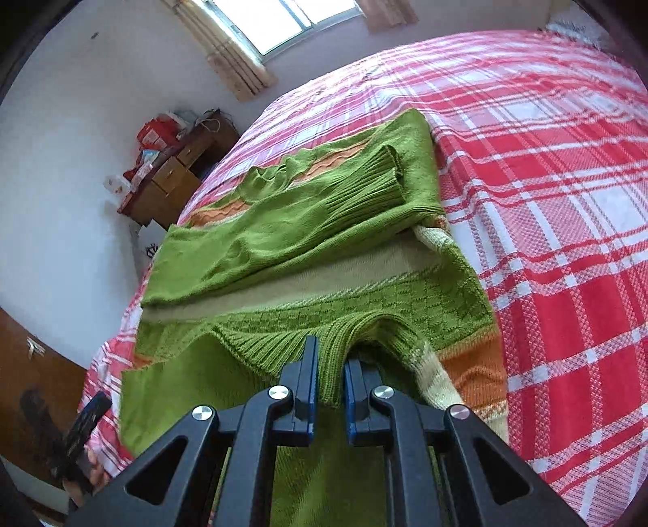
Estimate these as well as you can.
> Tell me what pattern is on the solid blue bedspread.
The bedspread isn't solid blue; it is red or pink and white with a plaid pattern.
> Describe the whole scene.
A green knitted garment with orange and beige bands lies partly folded on a bed with a red and white plaid cover, with black gripper jaws at its near edge. Behind the bed are a wooden piece of furniture with drawers, a pale wall and a bright window with beige curtains. Part of another black device and someone's fingers show at the lower left.
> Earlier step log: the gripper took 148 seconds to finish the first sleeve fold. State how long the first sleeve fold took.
The first sleeve fold took 148 seconds.
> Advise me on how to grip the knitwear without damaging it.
Pinch a thick fold of the knit gently and lift slowly so the yarn doesn't snag or stretch.
> Report the depth value at the point at [158, 393].
7.6 inches
